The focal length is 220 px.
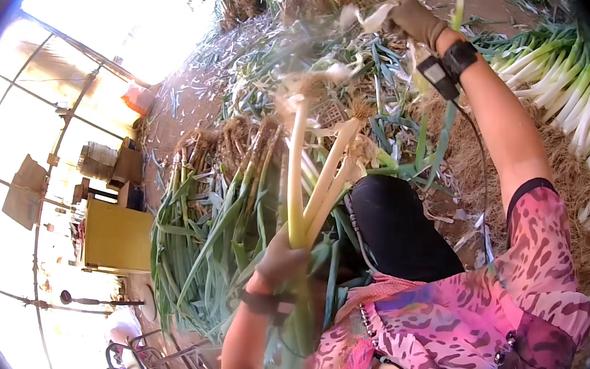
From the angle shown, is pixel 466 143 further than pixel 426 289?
Yes

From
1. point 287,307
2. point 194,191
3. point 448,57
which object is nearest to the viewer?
point 448,57

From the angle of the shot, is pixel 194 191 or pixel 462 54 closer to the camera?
pixel 462 54

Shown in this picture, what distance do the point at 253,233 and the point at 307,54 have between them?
1233 mm

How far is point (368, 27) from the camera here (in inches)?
10.96

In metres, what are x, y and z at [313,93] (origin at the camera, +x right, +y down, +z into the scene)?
(0.100, -0.506, 1.154)

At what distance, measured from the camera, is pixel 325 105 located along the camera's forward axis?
0.886 metres

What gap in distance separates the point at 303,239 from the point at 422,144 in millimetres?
416

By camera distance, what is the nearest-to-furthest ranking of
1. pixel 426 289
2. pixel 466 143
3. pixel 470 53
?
1. pixel 470 53
2. pixel 426 289
3. pixel 466 143

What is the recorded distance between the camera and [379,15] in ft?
0.858

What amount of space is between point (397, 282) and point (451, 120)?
457 mm

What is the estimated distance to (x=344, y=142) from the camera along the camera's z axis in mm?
437

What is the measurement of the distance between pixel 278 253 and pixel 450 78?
39.2 cm

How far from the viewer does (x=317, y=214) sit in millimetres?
438

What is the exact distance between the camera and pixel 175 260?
806mm

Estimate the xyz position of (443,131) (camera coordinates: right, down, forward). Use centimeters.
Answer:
(42.8, -15.9, 52.7)

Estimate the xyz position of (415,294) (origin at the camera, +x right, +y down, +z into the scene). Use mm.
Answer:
(211, 191, 312)

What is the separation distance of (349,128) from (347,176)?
10.0cm

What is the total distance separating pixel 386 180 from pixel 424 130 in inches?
6.71

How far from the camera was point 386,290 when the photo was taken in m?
0.407

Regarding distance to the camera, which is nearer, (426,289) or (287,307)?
(426,289)

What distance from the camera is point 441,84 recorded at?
243mm

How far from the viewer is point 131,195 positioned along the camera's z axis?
2.176 meters
